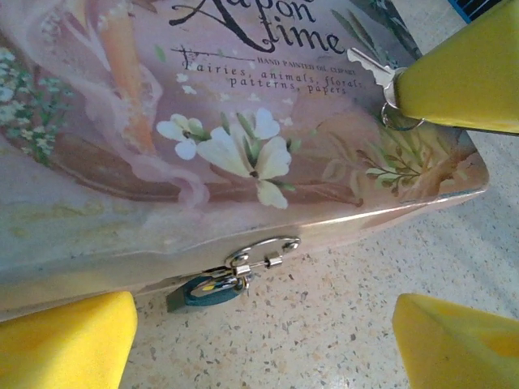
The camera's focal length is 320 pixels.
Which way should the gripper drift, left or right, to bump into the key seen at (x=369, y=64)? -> Right
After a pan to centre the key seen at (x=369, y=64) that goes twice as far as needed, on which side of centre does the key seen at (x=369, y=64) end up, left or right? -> Left
